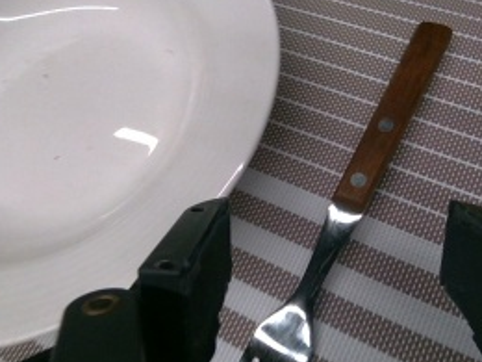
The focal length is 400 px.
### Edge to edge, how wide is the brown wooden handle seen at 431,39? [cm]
Approximately 1.4 centimetres.

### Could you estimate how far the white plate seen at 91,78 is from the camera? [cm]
It's about 20.0 centimetres away.

